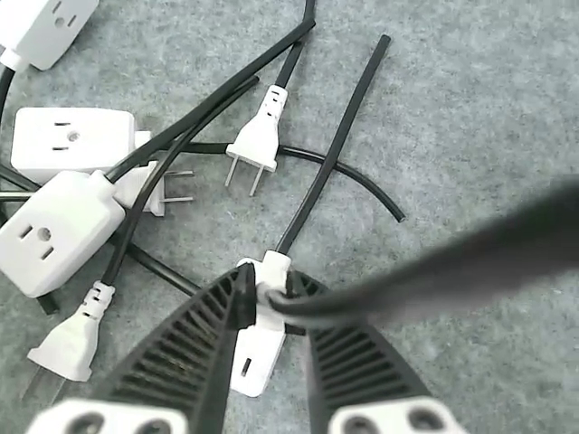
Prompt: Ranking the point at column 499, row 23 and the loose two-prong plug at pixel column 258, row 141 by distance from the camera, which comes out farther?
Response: The point at column 499, row 23.

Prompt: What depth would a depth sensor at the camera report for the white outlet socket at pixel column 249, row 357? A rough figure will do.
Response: Around 157 mm.

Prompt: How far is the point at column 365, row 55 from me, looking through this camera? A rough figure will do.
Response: Around 216 mm.

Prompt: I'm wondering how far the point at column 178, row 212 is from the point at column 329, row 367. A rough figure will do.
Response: Around 126 mm.

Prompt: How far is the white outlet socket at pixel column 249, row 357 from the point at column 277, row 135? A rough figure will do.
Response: Around 98 mm.

